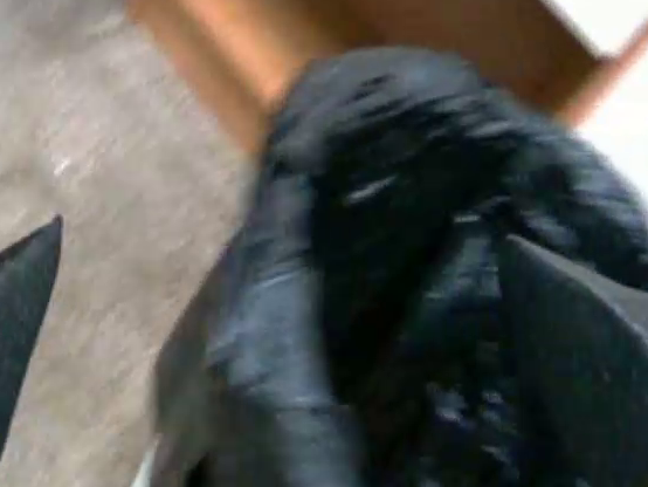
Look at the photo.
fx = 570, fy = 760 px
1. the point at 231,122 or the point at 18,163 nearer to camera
point at 18,163
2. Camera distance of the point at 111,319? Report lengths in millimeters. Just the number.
416
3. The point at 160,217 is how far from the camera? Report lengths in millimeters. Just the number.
497
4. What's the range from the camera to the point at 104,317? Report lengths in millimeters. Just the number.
412
